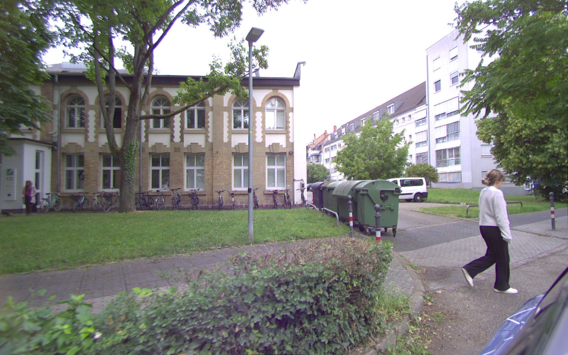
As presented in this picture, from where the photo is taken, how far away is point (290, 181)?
18.3m

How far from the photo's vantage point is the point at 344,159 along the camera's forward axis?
114 feet

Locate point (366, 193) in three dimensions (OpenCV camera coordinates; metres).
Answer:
(2.29, 0.48, 7.75)

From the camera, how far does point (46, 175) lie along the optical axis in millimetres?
16842

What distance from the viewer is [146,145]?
17740 mm

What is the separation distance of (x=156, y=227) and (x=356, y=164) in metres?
27.6

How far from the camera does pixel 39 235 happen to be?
7.21 meters

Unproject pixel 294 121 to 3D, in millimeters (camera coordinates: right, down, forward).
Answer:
(914, -3152, 18324)

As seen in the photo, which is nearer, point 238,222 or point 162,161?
point 238,222

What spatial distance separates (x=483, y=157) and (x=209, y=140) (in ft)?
108

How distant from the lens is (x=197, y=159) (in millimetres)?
18635

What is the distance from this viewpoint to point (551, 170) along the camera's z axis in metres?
18.7

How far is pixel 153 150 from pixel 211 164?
3.57 metres

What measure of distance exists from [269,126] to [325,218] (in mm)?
10441

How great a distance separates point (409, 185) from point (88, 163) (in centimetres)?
2242

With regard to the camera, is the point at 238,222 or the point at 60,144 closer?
the point at 238,222

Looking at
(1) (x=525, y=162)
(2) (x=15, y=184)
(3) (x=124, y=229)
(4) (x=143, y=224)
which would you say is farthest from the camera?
(1) (x=525, y=162)

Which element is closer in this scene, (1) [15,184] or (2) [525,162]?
(1) [15,184]

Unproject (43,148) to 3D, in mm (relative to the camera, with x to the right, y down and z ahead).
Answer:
(-13440, -1367, 16657)

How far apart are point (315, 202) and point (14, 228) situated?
36.1 feet

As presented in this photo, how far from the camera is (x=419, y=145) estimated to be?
148 feet

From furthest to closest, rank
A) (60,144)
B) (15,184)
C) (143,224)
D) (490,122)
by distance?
1. (490,122)
2. (60,144)
3. (15,184)
4. (143,224)

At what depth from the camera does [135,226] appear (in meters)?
8.49
